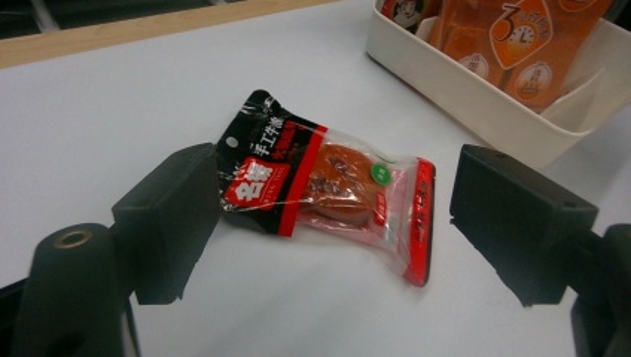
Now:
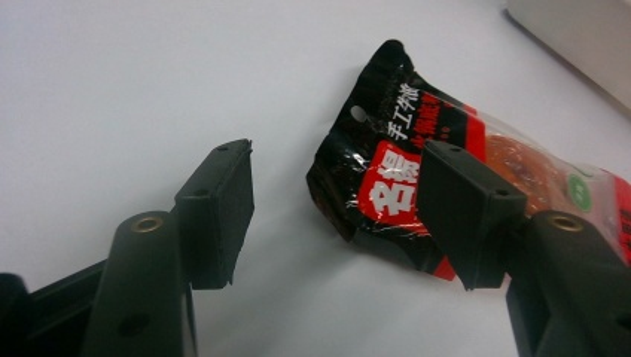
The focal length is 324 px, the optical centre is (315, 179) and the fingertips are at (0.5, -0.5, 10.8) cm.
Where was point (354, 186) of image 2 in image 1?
[225, 187]
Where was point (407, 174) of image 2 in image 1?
[263, 176]
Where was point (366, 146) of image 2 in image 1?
[236, 162]
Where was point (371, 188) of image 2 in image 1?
[237, 186]
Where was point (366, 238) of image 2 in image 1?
[233, 217]
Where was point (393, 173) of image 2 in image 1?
[254, 176]
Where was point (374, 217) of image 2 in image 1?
[236, 204]
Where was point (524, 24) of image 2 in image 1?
[379, 61]
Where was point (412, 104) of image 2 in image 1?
[277, 130]
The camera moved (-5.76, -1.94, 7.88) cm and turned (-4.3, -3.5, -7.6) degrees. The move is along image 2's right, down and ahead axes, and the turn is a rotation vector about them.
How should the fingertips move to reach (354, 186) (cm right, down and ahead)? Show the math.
Same point in image 1: (225, 187)
Lens distortion: small
Corrected for the turn = (225, 187) rotated by (4.3, 3.5, 7.6) degrees = (247, 152)
Parallax in x = 247 - 354 = -107 px
Pixels from centre = 247 - 315 = -68 px
Depth = (focal length * move right - pixels from centre * move ahead) / parallax = (324 * (-5.76) - (-68) * 7.88) / (-107) = (-1866.24 - (-535.84)) / (-107) = -1330.4 / (-107) = 12.4 cm
Right of the camera = (x - centre x) * depth / focal length = (354 - 315) * 12.4 / 324 = 1.5 cm
Down from the camera = (y - centre y) * depth / focal length = (186 - 179) * 12.4 / 324 = 0.3 cm
Offset = (right, down, depth) - fingertips = (1.5, 0.3, 12.4) - (0.5, -0.5, 10.8) = (1.0, 0.8, 1.6) cm
Between the fingers? maybe
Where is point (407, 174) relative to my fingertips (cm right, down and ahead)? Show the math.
Same point in image 1: (263, 176)
Lens distortion: small
Corrected for the turn = (263, 176) rotated by (4.3, 3.5, 7.6) degrees = (285, 146)
Parallax in x = 285 - 407 = -122 px
Pixels from centre = 285 - 315 = -30 px
Depth = (focal length * move right - pixels from centre * move ahead) / parallax = (324 * (-5.76) - (-30) * 7.88) / (-122) = (-1866.24 - (-236.4)) / (-122) = -1629.84 / (-122) = 13.4 cm
Right of the camera = (x - centre x) * depth / focal length = (407 - 315) * 13.4 / 324 = 3.8 cm
Down from the camera = (y - centre y) * depth / focal length = (174 - 179) * 13.4 / 324 = -0.2 cm
Offset = (right, down, depth) - fingertips = (3.8, -0.2, 13.4) - (0.5, -0.5, 10.8) = (3.3, 0.3, 2.6) cm
Between the fingers? no
